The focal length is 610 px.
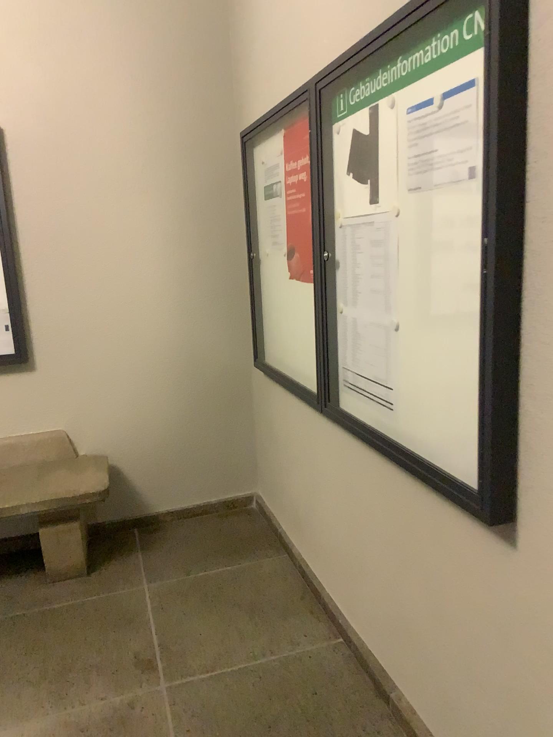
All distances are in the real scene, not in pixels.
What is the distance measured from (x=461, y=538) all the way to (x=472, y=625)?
0.68ft

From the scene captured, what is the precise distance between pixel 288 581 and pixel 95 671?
877 mm

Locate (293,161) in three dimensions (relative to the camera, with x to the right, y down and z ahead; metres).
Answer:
(0.07, -0.76, 2.32)

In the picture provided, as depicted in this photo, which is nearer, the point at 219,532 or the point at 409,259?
the point at 409,259

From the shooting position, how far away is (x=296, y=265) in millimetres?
2414

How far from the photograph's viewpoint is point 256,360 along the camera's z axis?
10.4ft

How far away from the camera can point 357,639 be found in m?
2.16

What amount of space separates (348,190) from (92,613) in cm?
198

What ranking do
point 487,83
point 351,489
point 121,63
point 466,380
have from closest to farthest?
point 487,83 → point 466,380 → point 351,489 → point 121,63

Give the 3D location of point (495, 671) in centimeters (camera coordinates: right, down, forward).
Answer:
(51, 71, 141)

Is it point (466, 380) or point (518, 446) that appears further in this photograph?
point (466, 380)

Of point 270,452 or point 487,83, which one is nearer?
point 487,83

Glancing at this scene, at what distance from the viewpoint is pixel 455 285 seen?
1396 mm

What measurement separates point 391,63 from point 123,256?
1.88m

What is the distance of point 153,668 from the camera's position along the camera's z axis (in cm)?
220

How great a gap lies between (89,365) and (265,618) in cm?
152

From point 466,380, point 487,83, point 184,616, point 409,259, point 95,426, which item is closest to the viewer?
point 487,83

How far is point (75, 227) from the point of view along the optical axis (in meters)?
3.00

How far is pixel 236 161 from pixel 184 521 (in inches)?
76.0

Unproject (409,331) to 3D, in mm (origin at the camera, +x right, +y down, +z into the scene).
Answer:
(356, -78, 1627)

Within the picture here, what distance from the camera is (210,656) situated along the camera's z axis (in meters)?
2.24

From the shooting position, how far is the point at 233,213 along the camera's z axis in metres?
3.20

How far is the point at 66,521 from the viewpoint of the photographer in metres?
2.78
